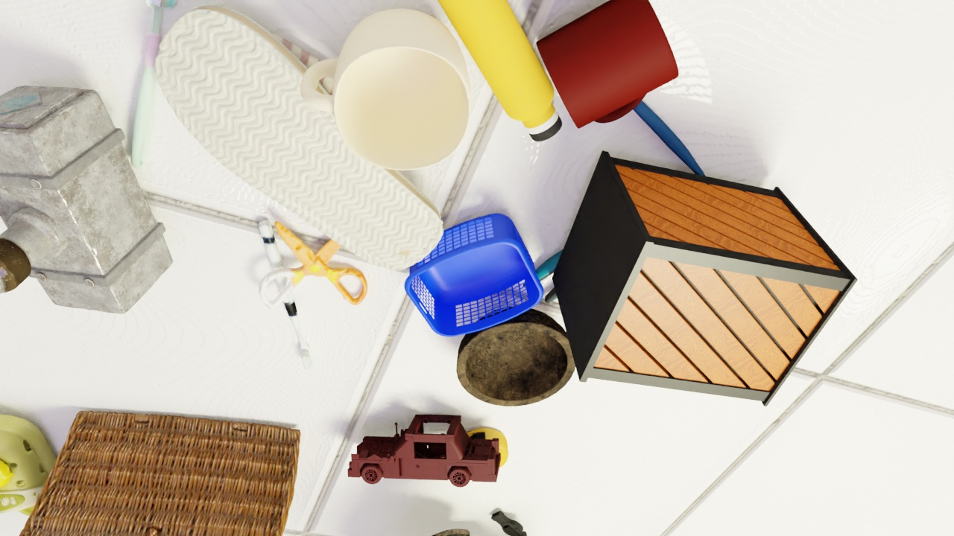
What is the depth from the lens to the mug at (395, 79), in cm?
50.0
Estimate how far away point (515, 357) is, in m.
0.682
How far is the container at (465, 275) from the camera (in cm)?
64.3
